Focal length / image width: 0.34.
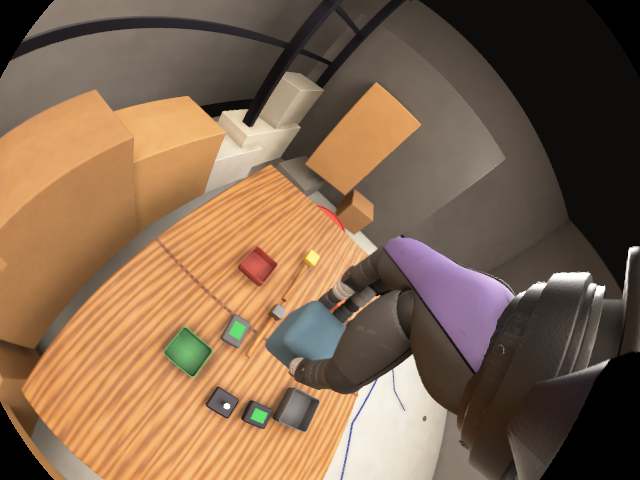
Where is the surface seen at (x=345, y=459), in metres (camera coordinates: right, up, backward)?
(0.189, -1.629, -1.001)

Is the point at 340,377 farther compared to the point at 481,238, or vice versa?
the point at 481,238

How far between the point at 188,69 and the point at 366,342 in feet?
8.41

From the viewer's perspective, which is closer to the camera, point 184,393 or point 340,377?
point 340,377

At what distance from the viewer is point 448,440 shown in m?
1.47

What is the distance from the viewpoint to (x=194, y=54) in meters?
1.28

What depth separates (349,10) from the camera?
5.364 ft

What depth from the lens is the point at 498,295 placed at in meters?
0.05

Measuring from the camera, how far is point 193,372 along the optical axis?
1.382 ft

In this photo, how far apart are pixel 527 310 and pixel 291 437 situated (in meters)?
0.73

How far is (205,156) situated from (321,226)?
0.70m

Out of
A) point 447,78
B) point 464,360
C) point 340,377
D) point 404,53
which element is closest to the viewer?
point 464,360

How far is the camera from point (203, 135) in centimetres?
82.2

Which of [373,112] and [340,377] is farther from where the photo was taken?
[373,112]

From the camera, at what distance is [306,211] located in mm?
1025

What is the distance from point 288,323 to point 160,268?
559mm

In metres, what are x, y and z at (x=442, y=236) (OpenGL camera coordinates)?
(1.945, 0.056, -3.053)

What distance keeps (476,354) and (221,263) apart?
0.70m

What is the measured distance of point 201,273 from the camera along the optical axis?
1.916 ft

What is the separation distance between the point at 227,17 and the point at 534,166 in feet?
13.40

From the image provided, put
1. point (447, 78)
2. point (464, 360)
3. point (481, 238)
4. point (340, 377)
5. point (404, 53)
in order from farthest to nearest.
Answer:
point (481, 238)
point (447, 78)
point (404, 53)
point (340, 377)
point (464, 360)

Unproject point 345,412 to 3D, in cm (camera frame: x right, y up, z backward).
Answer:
(9.1, -61.5, -59.5)

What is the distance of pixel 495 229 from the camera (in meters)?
2.59
